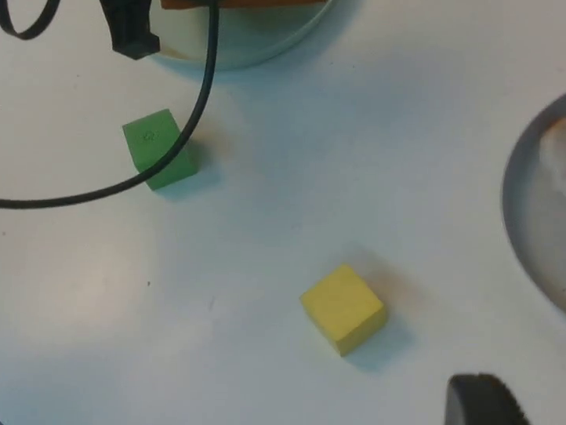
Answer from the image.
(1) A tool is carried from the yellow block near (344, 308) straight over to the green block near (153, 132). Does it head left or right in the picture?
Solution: left
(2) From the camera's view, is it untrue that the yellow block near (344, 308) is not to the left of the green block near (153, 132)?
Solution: no
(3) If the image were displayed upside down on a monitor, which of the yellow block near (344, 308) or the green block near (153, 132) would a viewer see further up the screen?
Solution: the yellow block
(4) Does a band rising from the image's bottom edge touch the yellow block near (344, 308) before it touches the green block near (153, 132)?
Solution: yes
